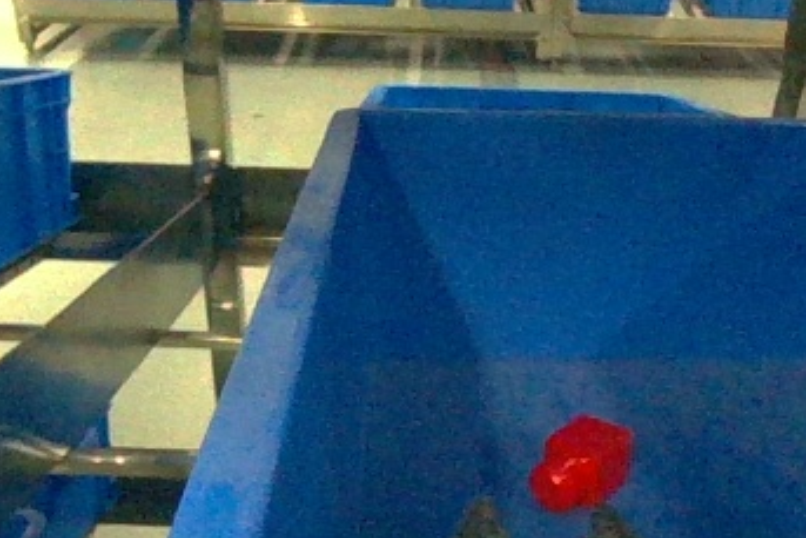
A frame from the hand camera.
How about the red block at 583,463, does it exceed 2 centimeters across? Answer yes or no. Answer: Yes.
